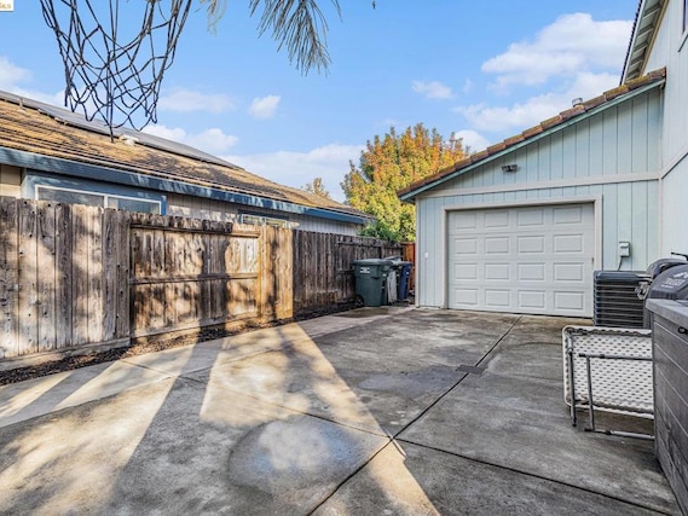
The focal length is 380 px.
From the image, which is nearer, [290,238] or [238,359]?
[238,359]

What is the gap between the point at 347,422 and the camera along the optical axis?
273 cm

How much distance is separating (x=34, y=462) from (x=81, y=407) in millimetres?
852

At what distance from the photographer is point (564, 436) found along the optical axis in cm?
251

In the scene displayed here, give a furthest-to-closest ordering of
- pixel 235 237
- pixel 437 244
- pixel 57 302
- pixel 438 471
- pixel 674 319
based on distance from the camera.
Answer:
pixel 437 244, pixel 235 237, pixel 57 302, pixel 438 471, pixel 674 319

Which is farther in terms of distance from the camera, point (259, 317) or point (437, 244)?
point (437, 244)

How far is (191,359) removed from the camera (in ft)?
14.6

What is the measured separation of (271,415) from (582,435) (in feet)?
7.07

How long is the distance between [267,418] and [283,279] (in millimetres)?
4608

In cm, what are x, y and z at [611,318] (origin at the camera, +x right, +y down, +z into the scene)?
(309, 70, 438)

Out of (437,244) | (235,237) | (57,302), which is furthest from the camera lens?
(437,244)

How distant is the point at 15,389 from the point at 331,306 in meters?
5.87

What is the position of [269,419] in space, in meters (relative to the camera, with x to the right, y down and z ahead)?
(-0.54, 1.17, 2.78)

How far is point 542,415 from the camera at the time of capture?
286 centimetres

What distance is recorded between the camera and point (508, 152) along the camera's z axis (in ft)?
25.6

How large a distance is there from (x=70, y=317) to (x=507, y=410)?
15.1 ft

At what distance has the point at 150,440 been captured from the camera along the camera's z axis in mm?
2473

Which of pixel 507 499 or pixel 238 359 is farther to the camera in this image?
pixel 238 359

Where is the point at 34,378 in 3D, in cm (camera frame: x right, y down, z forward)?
(-299, 117, 377)

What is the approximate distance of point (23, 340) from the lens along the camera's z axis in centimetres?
399

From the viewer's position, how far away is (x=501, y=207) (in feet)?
26.4

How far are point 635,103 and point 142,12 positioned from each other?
7.99 meters

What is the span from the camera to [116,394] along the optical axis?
333cm
